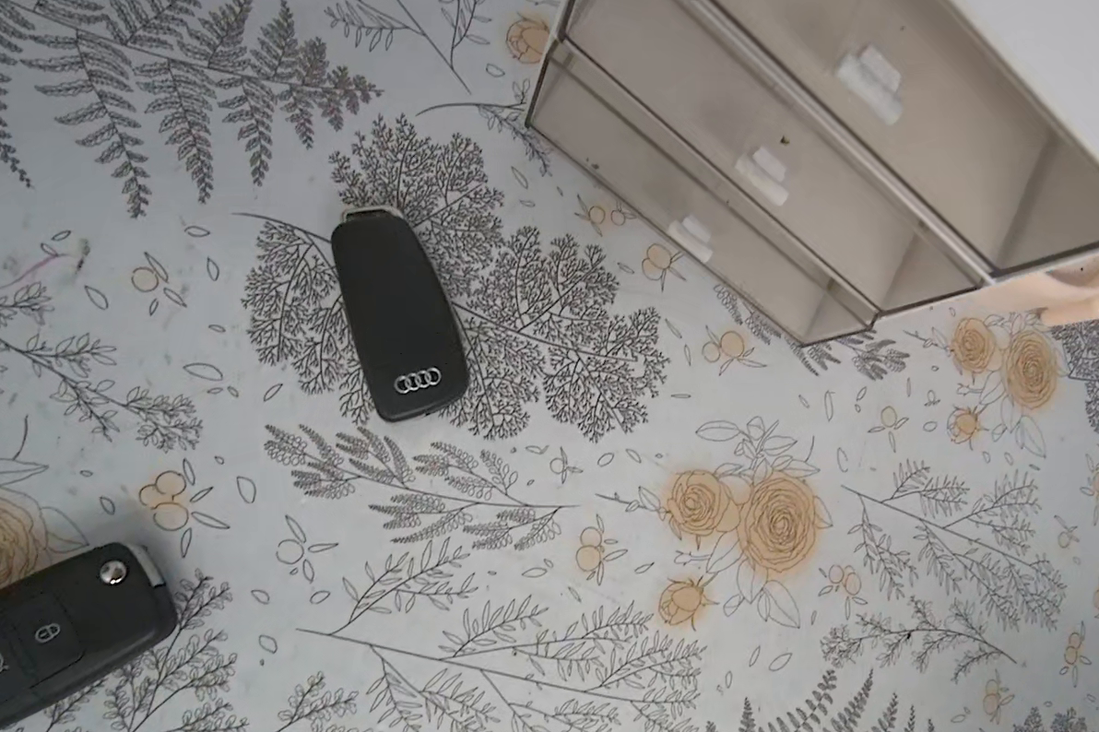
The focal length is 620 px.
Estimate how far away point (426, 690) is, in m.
0.23
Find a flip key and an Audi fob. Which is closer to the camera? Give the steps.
Flip key: at (29, 645), depth ≈ 17.7 cm
Audi fob: at (401, 316), depth ≈ 20.9 cm
Depths: 17.7 < 20.9
Closer to the camera: flip key
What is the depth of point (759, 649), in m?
0.28
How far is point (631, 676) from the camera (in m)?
0.26
